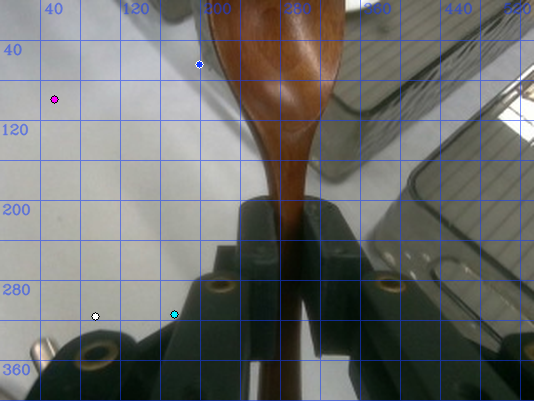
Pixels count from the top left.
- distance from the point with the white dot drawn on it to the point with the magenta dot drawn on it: 16.8 centimeters.
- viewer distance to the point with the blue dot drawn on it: 28.0 centimeters.
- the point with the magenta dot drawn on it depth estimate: 26.6 centimeters.
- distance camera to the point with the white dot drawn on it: 20.7 centimeters.
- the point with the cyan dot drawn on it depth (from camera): 20.8 centimeters.
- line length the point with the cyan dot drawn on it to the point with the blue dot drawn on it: 18.7 centimeters.
